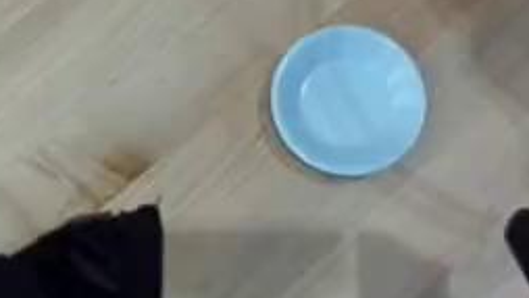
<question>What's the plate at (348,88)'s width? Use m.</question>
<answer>Approximately 0.08 m</answer>
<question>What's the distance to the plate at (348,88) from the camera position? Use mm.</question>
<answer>Approximately 396 mm</answer>
